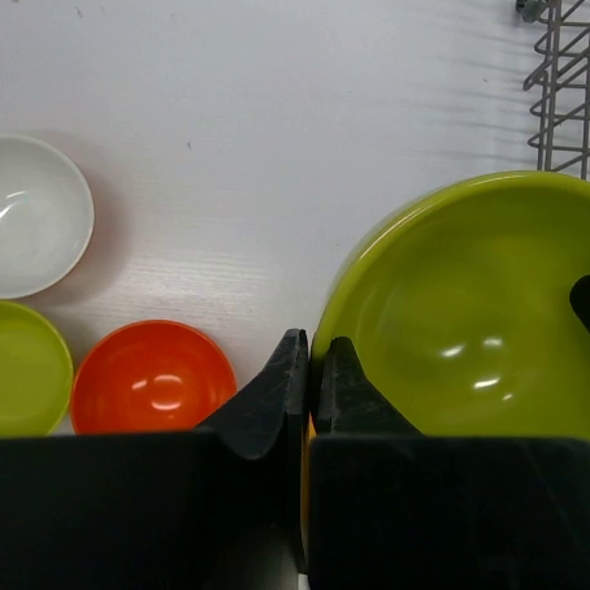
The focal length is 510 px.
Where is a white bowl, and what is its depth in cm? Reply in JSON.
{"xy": [9, 209], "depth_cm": 38.6}
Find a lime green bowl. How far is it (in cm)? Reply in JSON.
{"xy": [451, 304], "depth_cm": 17.6}
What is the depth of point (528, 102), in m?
0.478
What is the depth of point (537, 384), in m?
0.179
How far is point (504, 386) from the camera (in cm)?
18.3
